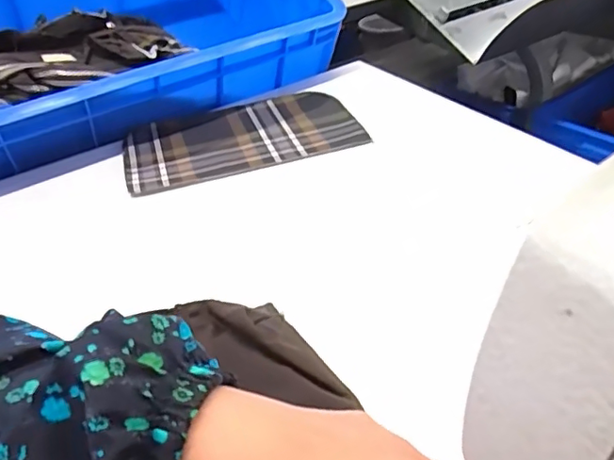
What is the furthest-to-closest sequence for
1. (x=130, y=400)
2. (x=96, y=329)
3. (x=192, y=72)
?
(x=192, y=72)
(x=96, y=329)
(x=130, y=400)

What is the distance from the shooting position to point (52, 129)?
558 mm

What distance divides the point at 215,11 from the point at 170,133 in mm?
415

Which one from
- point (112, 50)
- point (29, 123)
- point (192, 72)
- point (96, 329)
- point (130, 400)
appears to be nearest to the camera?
point (130, 400)

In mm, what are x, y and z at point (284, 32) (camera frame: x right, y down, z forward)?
(-26, -234, 636)

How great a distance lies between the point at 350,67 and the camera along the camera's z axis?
73.3 cm

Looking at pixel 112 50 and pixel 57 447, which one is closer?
pixel 57 447

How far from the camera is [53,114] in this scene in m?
0.55

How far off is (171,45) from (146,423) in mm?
582

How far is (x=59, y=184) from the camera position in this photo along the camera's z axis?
55.6cm

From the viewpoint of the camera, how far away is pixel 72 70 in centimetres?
54.6

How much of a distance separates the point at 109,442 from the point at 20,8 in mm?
820

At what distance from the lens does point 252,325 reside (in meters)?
0.35

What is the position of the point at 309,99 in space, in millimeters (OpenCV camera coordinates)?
(3, -156, 642)

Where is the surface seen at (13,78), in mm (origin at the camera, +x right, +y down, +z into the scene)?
(-286, -147, 522)

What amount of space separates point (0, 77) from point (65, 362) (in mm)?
418

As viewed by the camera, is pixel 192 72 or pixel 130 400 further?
pixel 192 72

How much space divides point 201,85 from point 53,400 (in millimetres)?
482

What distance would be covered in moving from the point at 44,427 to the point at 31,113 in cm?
41.6

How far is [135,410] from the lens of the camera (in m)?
0.21

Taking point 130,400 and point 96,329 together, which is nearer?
point 130,400

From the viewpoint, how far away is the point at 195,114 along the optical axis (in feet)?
2.12

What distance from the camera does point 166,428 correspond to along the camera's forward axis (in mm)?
206
